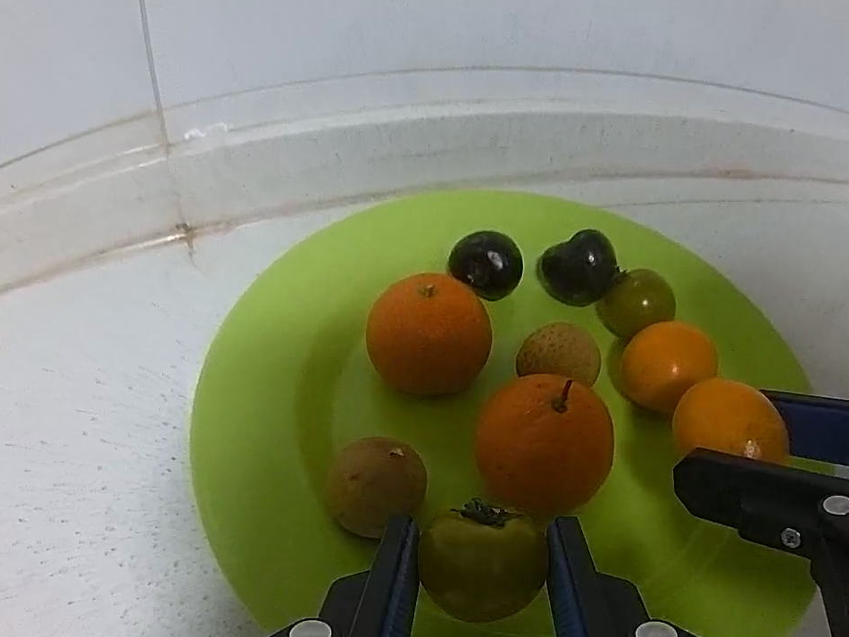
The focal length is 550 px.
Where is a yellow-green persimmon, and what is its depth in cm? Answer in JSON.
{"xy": [482, 560], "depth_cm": 10.7}
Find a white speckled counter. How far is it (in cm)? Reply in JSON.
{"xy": [25, 502], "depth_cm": 14.3}
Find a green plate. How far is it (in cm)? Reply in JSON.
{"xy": [257, 368], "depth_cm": 16.9}
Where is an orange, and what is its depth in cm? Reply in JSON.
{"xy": [726, 420], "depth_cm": 13.9}
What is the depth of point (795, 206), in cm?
32.6
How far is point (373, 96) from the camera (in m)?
0.232
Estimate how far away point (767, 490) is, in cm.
11.1
